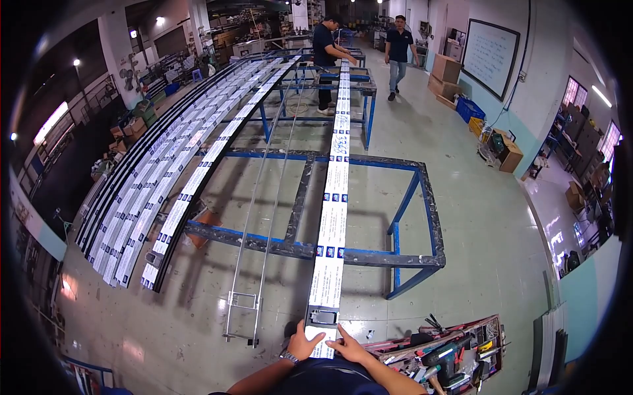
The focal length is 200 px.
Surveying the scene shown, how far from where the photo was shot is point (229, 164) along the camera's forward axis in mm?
2156

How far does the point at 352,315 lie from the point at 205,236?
3.589ft

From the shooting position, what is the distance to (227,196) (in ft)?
6.225

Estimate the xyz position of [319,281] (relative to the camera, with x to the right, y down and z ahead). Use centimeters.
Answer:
(-0.1, 30.1, 62.7)

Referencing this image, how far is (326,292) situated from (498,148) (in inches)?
115.76

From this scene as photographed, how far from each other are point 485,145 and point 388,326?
9.281ft

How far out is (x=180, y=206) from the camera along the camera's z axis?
32.72 inches

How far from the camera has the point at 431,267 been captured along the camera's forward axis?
0.702 metres

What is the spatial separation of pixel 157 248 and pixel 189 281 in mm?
945

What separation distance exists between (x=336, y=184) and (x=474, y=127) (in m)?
3.267

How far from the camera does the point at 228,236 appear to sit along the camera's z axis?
0.802 metres

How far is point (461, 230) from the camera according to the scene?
1582mm

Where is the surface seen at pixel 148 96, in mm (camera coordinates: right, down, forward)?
(-3472, -1914, 2644)

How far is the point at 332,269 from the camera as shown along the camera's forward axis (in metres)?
0.652

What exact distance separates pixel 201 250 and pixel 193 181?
90.4cm

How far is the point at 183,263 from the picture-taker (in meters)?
1.457

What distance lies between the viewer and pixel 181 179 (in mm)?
2069

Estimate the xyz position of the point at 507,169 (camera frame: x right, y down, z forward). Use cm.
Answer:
(275.6, -31.9, 197.9)
